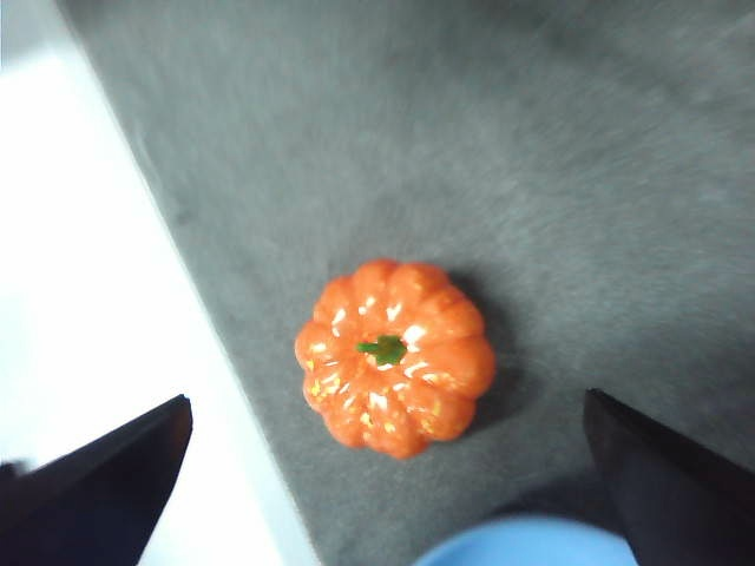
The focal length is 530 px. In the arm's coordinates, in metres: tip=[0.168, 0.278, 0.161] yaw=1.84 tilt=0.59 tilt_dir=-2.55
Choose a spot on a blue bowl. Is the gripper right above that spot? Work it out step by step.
Blue bowl: at (531, 548)
Where the gripper would land: (430, 399)
Gap right in the image ≈ 0.036 m
Gap up in the image ≈ -0.054 m
Image right, in the arm's axes = (cos(yaw), sin(yaw)) = (cos(1.84), sin(1.84)) = (-0.266, 0.964)
Image up, in the arm's axes = (-sin(yaw), cos(yaw)) = (-0.964, -0.266)
Move = gap right · image right + gap up · image up = 0.036 · (-0.266, 0.964) + (-0.054) · (-0.964, -0.266) = (0.042, 0.049) m
Target = tip + move = (0.168, 0.278) + (0.042, 0.049) = (0.210, 0.327) m
Distance to move = √(0.042² + 0.049²) = 0.065 m
Lined up (within 0.02 m)? 0.065 ≥ 0.02, so no
